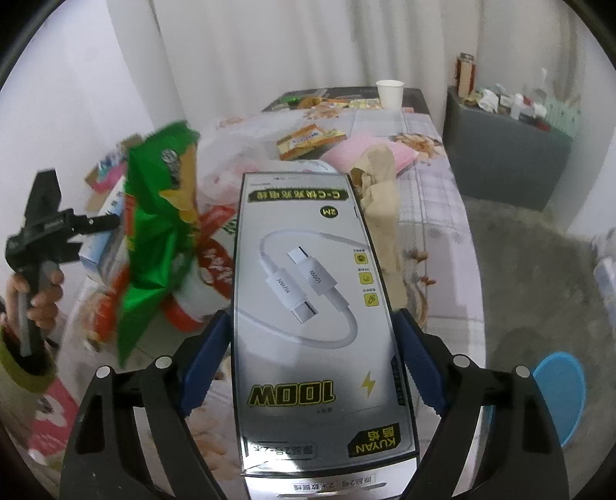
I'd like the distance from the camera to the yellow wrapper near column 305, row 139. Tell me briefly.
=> Somewhere near 35.0 centimetres.
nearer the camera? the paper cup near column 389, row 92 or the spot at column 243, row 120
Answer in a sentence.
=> That would be the paper cup near column 389, row 92.
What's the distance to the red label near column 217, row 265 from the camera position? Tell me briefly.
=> Close to 17.3 centimetres.
